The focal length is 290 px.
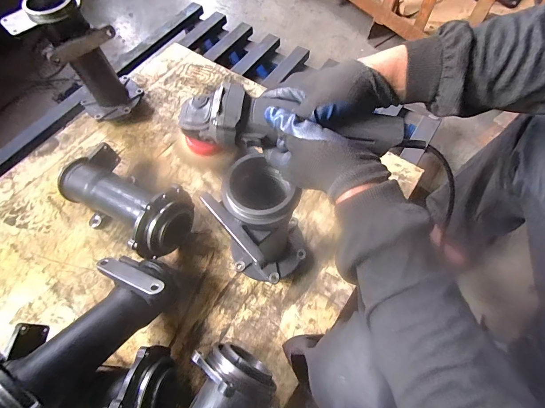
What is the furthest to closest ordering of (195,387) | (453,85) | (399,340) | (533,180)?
(195,387) → (533,180) → (453,85) → (399,340)

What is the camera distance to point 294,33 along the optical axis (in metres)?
1.156

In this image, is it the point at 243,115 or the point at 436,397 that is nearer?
the point at 436,397

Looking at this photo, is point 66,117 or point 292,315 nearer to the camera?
point 292,315

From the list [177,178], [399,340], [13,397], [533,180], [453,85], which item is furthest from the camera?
[177,178]

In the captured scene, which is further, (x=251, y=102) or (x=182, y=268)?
(x=182, y=268)

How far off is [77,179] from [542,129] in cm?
83.8

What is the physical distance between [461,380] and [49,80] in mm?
1372

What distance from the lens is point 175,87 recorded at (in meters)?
0.890

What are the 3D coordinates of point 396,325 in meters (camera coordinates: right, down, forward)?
(0.104, 0.101, 0.244)

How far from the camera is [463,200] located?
63.5 cm

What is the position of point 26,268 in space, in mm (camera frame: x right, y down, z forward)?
(-544, 142, 648)

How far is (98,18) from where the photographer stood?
1255mm

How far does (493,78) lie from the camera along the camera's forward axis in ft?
0.968

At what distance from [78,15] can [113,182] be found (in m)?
0.350

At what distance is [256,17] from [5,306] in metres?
1.234

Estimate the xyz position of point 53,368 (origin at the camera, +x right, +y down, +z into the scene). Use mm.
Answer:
(-339, 255, 453)

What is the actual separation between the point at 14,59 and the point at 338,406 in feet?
4.512

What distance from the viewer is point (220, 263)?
66.5 cm

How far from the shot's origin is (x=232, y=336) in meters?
0.596

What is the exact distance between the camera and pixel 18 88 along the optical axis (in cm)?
102.4

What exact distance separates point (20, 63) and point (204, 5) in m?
0.744

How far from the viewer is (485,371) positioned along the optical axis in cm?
21.9
